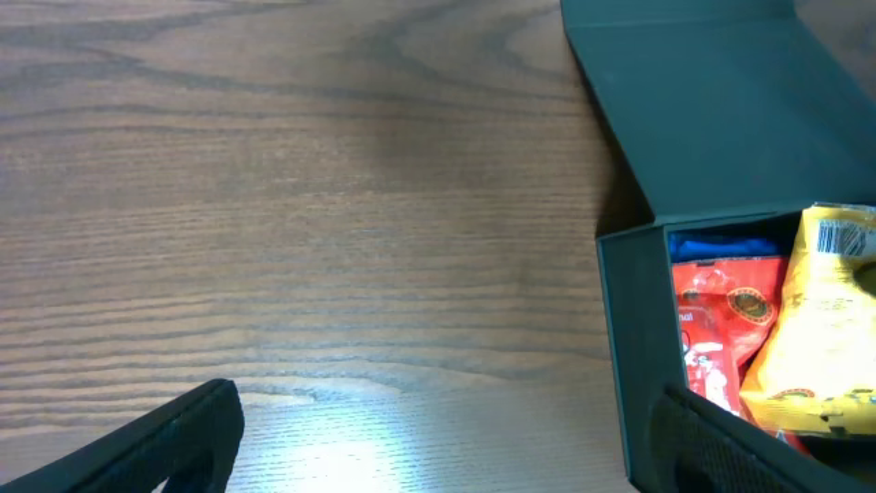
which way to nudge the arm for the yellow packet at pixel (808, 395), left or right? right
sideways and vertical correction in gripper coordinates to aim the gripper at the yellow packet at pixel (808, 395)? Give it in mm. 238 millimetres to the right; 139 millimetres down
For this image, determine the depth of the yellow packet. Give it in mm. approximately 285 millimetres
